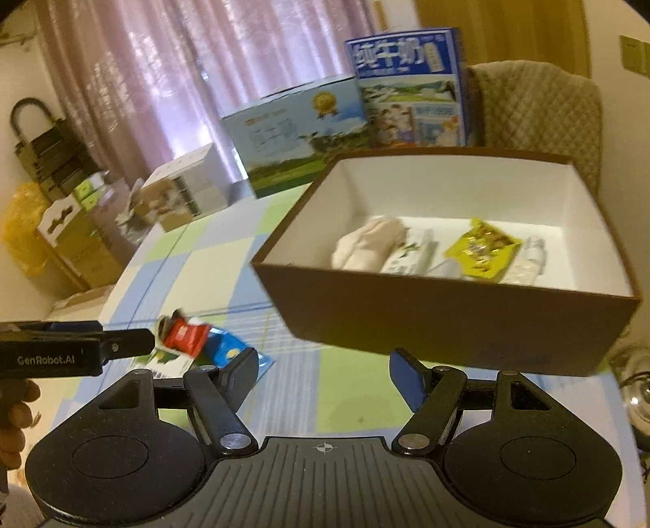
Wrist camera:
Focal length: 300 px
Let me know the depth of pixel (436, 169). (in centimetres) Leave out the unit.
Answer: 38.1
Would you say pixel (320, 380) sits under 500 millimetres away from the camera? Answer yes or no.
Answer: Yes.
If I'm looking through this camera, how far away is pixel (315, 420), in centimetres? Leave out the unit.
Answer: 27.6
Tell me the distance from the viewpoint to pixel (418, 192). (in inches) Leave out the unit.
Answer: 16.5
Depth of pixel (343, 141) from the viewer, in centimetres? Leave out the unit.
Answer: 57.8
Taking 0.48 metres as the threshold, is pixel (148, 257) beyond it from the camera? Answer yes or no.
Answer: Yes.
